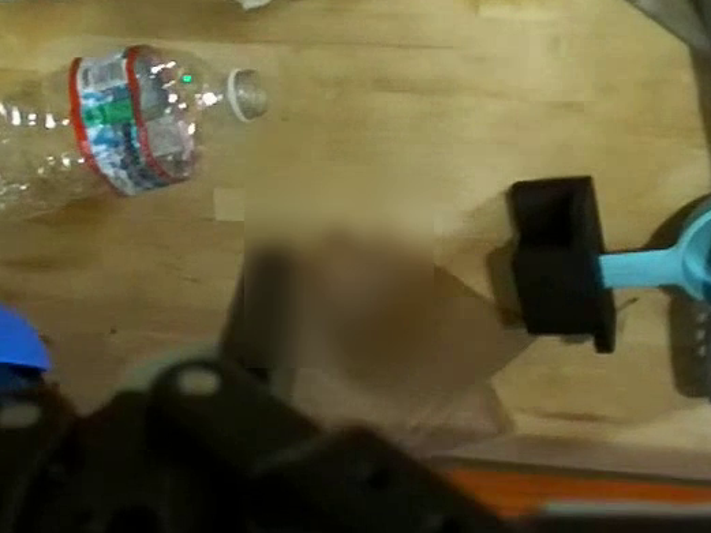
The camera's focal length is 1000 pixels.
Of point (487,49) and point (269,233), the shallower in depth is point (487,49).
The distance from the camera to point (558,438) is 678mm.
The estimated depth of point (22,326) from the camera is 460mm.
